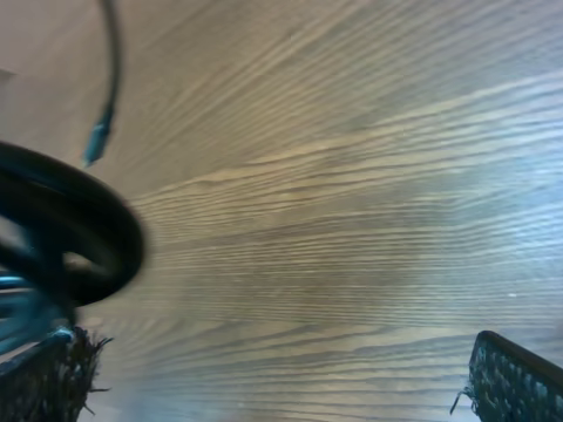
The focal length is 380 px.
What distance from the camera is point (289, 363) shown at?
0.35 metres

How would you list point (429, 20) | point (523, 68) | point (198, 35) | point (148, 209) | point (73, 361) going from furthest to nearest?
point (148, 209)
point (198, 35)
point (429, 20)
point (523, 68)
point (73, 361)

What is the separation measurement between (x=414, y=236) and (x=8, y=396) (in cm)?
26.5

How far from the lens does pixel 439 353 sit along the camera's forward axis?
270 millimetres

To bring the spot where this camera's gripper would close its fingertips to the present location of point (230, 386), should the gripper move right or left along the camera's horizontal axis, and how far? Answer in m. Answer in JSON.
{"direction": "left", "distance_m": 0.054}

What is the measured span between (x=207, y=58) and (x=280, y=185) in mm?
198

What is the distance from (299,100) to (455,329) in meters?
0.24

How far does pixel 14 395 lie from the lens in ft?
0.22

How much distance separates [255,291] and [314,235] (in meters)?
0.09

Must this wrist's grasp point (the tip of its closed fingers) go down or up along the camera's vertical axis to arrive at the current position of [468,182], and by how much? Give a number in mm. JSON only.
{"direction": "up", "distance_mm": 55}

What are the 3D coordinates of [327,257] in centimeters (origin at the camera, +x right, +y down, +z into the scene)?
(4.0, 4.0, 33.1)

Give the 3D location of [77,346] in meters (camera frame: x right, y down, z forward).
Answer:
(-0.045, 0.030, 0.085)

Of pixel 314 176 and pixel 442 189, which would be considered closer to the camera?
pixel 442 189

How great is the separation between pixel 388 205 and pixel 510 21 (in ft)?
0.49

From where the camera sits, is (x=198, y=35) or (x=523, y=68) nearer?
(x=523, y=68)

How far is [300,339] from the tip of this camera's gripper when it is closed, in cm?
26.2

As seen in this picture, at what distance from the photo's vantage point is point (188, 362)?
43.7 cm

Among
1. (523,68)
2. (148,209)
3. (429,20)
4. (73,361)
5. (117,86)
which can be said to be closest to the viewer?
(73,361)

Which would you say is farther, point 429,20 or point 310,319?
point 310,319

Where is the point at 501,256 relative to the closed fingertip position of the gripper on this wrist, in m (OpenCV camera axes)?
(0.145, -0.004, 0.154)

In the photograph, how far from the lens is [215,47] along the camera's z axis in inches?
17.46

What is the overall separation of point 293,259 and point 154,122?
0.953 feet

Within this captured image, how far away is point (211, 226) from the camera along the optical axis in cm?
42.6

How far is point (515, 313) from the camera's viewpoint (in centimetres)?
24.2

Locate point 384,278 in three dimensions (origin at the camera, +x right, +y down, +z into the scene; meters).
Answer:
(0.081, 0.053, 0.299)

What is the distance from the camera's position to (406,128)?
0.29m

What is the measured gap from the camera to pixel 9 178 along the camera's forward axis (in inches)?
3.42
